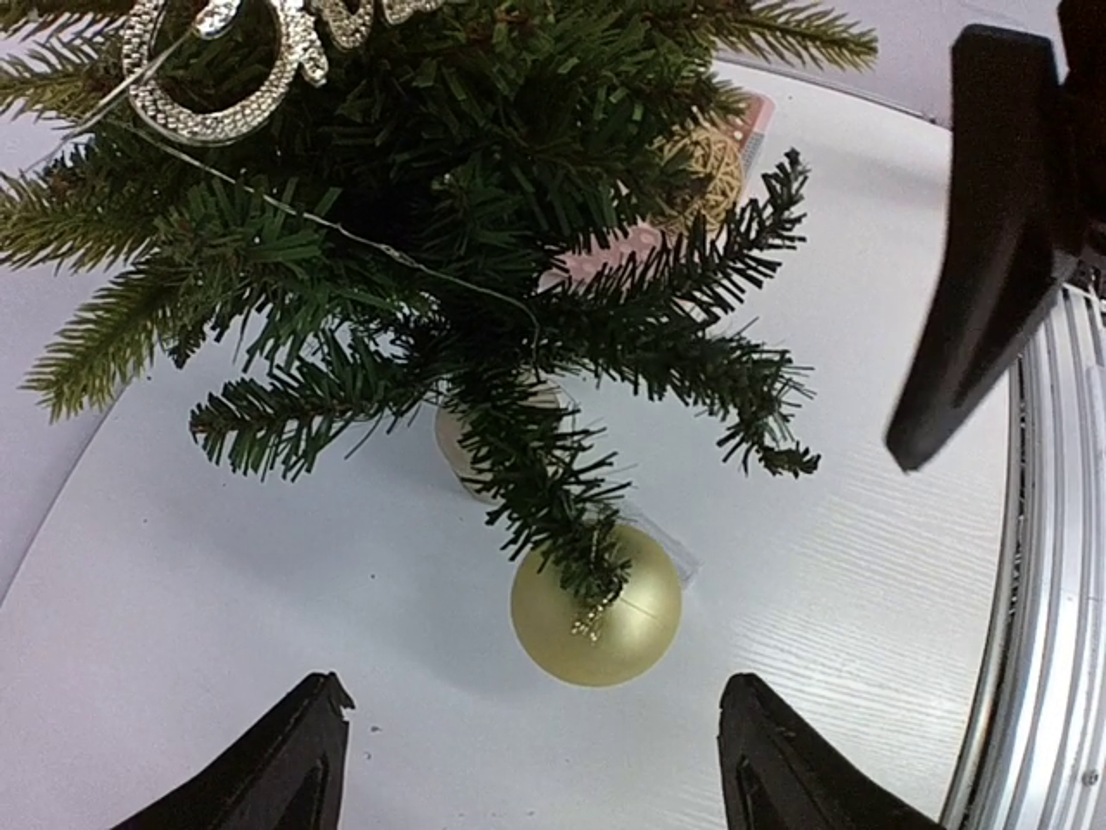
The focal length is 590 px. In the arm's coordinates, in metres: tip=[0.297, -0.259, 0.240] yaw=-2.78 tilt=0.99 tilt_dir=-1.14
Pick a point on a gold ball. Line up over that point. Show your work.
Gold ball: at (635, 632)
Spot straight below the gripper: (580, 721)
Offset right in the picture ≈ 0.022 m
Offset up in the picture ≈ 0.024 m
Picture right, in the arm's axes = (cos(yaw), sin(yaw)) = (cos(-2.78), sin(-2.78)) = (-0.935, -0.354)
Picture up, in the arm's axes = (-sin(yaw), cos(yaw)) = (0.354, -0.935)
Move = offset right × picture right + offset up × picture up = 0.022 × (-0.935, -0.354) + 0.024 × (0.354, -0.935) = (-0.012, -0.030) m
New position = tip + move = (0.297, -0.259) + (-0.012, -0.030) = (0.285, -0.289) m
Distance to move = √((-0.012)² + (-0.030)²) = 0.032 m
Lined up before the move (within 0.02 m)? 0.032 ≥ 0.02, so no
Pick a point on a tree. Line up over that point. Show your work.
Tree: at (477, 146)
Spot straight below the gripper: (580, 721)
Offset right in the picture ≈ -0.007 m
Offset up in the picture ≈ 0.092 m
Picture right, in the arm's axes = (cos(yaw), sin(yaw)) = (cos(-2.78), sin(-2.78)) = (-0.935, -0.354)
Picture up, in the arm's axes = (-sin(yaw), cos(yaw)) = (0.354, -0.935)
Move = offset right × picture right + offset up × picture up = -0.007 × (-0.935, -0.354) + 0.092 × (0.354, -0.935) = (0.039, -0.084) m
New position = tip + move = (0.297, -0.259) + (0.039, -0.084) = (0.336, -0.343) m
Distance to move = √(0.039² + (-0.084)²) = 0.093 m
Lined up before the move (within 0.02 m)? 0.093 ≥ 0.02, so no
